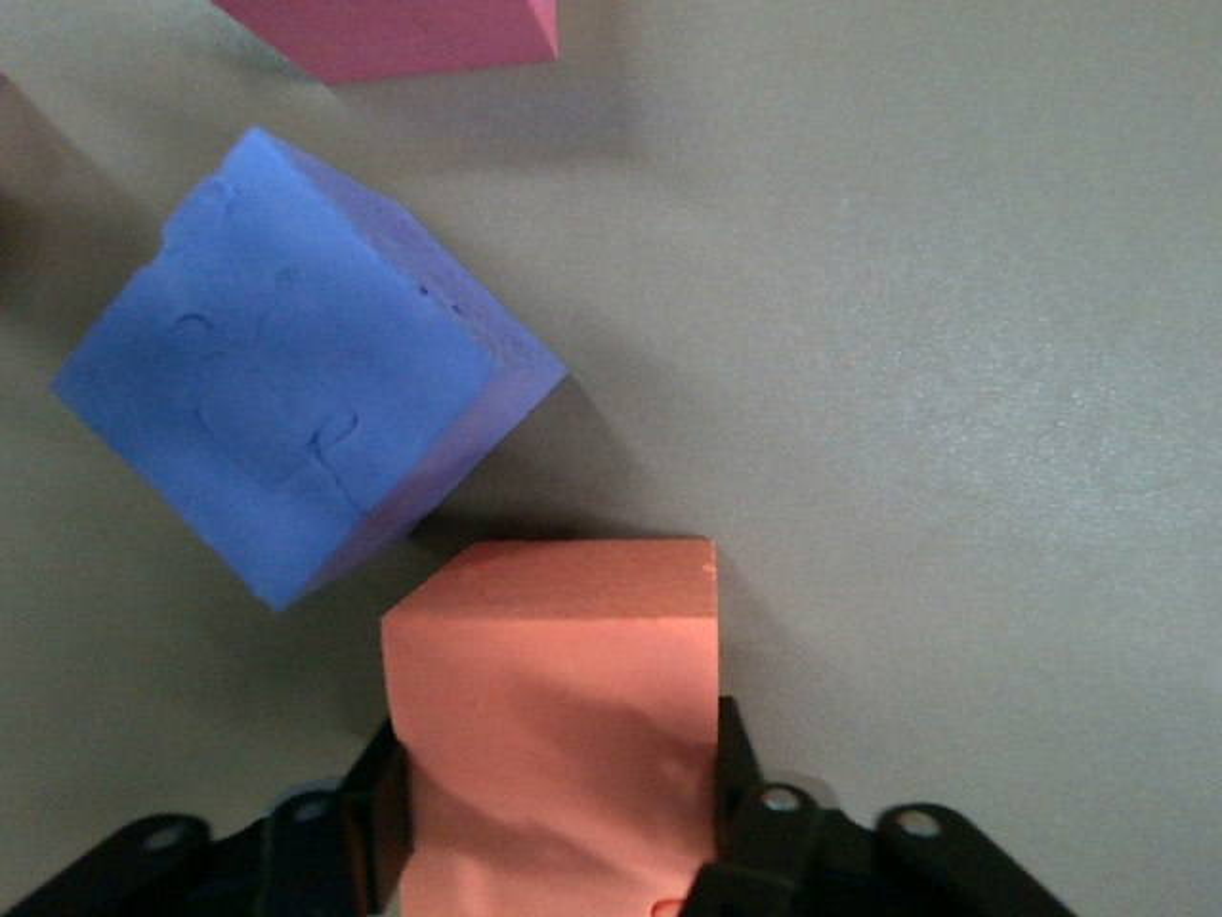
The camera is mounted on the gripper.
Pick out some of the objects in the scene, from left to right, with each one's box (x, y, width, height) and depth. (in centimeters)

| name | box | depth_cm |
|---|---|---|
| blue foam block | [53, 128, 512, 480] | 12.4 |
| pink foam block | [382, 539, 336, 378] | 12.5 |

